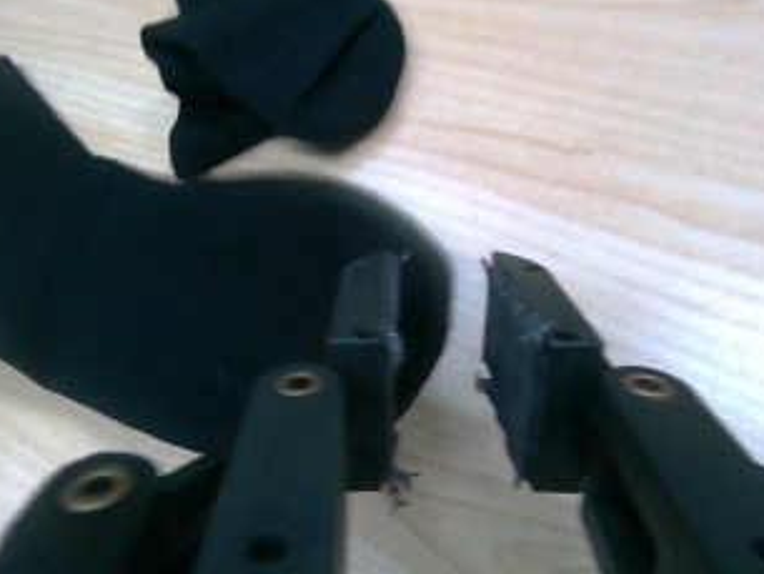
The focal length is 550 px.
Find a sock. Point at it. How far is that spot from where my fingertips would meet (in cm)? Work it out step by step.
Where the fingertips would meet: pixel (430, 307), depth ≈ 11.2 cm
Sock: pixel (276, 56), depth ≈ 19.6 cm
Ahead = object depth - fingertip depth = 19.6 - 11.2 = 8.4 cm
Right of the fingertips ≈ -4.9 cm
Down from the fingertips ≈ -8.5 cm
Total distance = √(ahead² + right² + down²) = √(8.4² + (-4.9)² + (-8.5)²) = 12.9 cm
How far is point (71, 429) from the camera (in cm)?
16.7
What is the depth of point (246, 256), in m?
0.185
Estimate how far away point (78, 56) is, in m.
0.254
